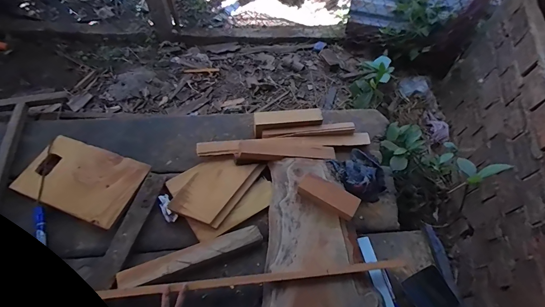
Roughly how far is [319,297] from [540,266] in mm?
826

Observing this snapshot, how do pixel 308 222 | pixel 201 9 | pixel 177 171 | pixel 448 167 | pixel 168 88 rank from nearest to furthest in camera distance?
pixel 308 222
pixel 177 171
pixel 448 167
pixel 168 88
pixel 201 9

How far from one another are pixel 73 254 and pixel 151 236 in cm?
19.0

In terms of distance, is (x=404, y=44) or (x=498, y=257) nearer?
(x=498, y=257)

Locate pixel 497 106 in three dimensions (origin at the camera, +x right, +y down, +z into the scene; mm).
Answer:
(1032, -217, 1358)

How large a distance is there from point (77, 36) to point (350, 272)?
2.242 meters

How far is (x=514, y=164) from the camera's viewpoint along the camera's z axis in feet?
3.844

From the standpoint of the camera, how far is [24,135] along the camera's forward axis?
0.945 meters

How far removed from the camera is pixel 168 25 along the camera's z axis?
1.996 metres

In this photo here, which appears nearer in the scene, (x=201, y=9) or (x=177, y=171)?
(x=177, y=171)

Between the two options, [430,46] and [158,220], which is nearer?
[158,220]

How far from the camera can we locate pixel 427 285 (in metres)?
0.724

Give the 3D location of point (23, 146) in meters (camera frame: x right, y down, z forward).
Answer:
(-0.732, -0.020, 0.917)

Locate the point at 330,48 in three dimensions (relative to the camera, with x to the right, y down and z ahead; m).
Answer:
(0.404, -0.726, 2.076)

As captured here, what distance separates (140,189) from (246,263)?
0.349 meters

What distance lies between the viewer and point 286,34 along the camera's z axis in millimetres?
2107

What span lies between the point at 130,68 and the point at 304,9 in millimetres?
1414

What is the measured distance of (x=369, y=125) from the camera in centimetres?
101.7

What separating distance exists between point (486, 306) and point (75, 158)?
1.546m

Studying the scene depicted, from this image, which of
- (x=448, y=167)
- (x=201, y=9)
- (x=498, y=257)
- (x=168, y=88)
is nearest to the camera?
(x=498, y=257)

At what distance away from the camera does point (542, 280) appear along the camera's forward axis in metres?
0.961

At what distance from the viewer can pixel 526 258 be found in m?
1.040

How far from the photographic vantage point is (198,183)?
32.40 inches
